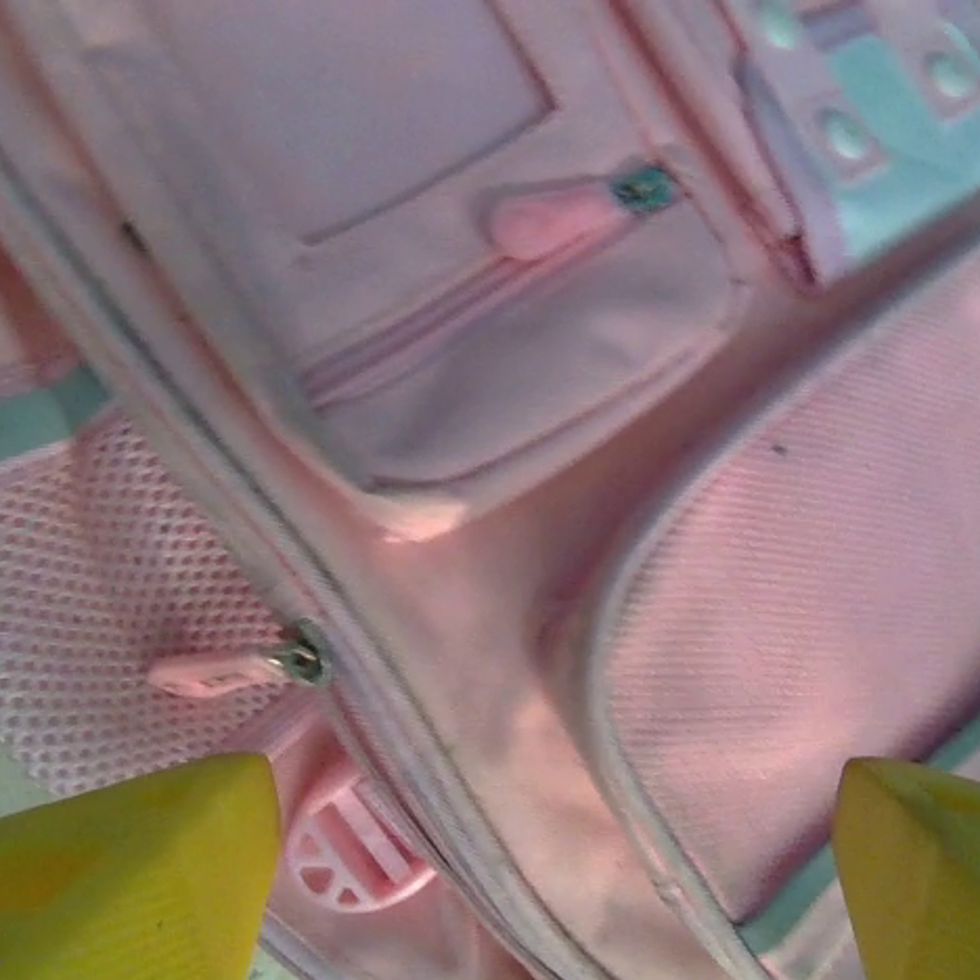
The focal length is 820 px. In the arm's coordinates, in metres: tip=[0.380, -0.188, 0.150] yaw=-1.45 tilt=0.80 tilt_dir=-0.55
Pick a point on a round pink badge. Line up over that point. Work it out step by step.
Round pink badge: pixel (350, 861)
Spot straight below the gripper: (335, 715)
Error right in the picture ≈ 0.011 m
Error up in the picture ≈ -0.035 m
Picture right, in the arm's axes = (cos(yaw), sin(yaw)) = (cos(-1.45), sin(-1.45)) = (0.121, -0.993)
Picture up, in the arm's axes = (-sin(yaw), cos(yaw)) = (0.993, 0.121)
Move = error right × picture right + error up × picture up = 0.011 × (0.121, -0.993) + (-0.035) × (0.993, 0.121) = (-0.033, -0.015) m
Goal = tip + move = (0.380, -0.188) + (-0.033, -0.015) = (0.347, -0.203) m
Distance to move = √((-0.033)² + (-0.015)²) = 0.036 m
Lined up to begin with (within 0.02 m)? 0.036 ≥ 0.02, so no
